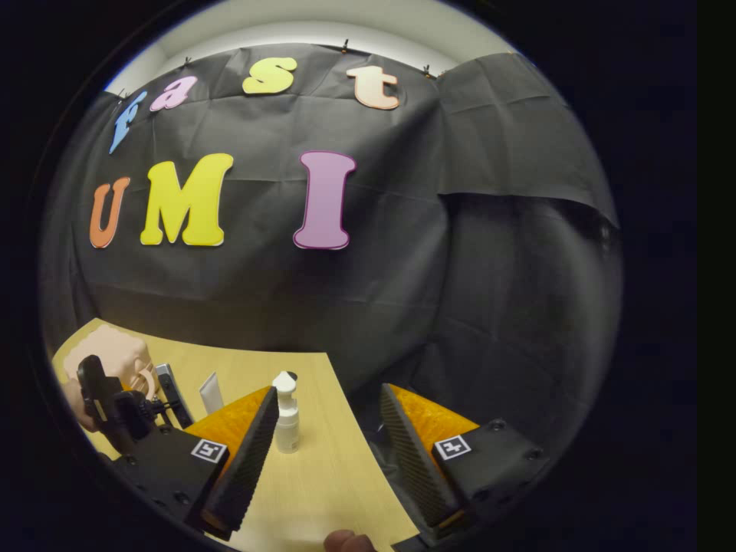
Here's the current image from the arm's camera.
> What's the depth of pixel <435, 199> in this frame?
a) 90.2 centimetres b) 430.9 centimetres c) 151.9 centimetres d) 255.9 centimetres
a
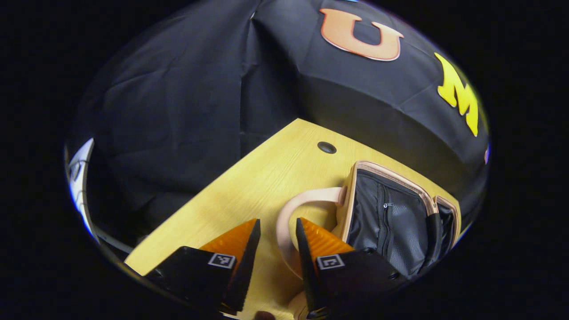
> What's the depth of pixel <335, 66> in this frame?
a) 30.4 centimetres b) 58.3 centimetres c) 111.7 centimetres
a
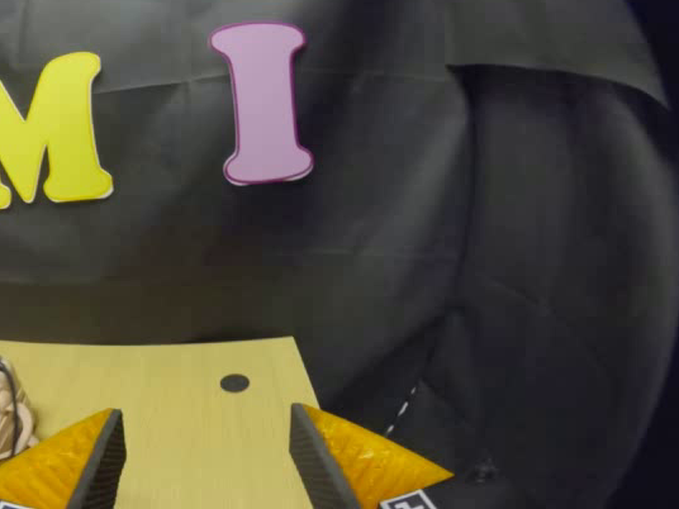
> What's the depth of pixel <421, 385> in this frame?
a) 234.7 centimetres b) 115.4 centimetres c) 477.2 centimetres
b
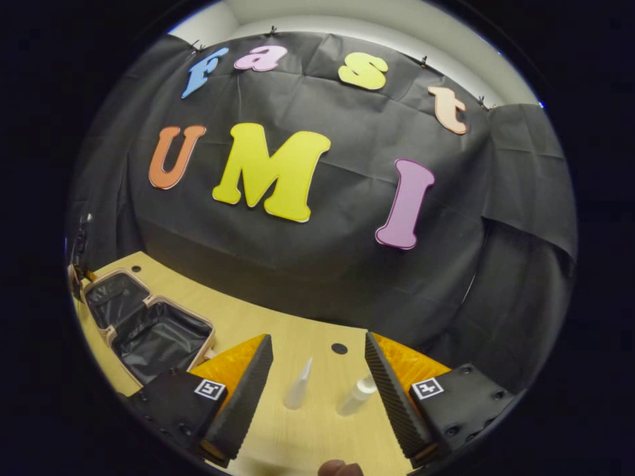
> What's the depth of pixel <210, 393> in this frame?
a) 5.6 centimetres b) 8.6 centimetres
a
